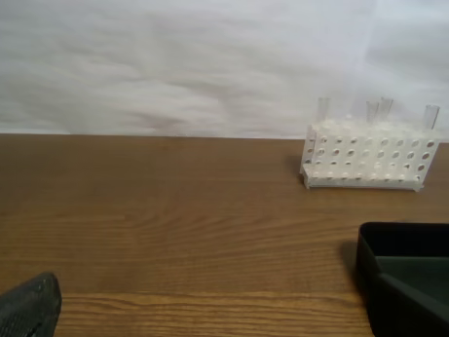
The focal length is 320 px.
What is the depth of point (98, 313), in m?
0.283
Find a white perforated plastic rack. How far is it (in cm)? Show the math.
Pixel: (370, 152)
Edge pixels: (305, 142), (437, 145)
Apparent size = √((437 - 305)² + (145 - 142)²) = 132 px
Physical size ≈ 18.3 cm
Depth = focal length × physical size / apparent size = 320 × 18.3 / 132 = 44.4 cm
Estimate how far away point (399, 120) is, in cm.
62.5
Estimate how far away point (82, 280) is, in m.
0.314
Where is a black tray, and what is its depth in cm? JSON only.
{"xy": [444, 272], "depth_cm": 33.4}
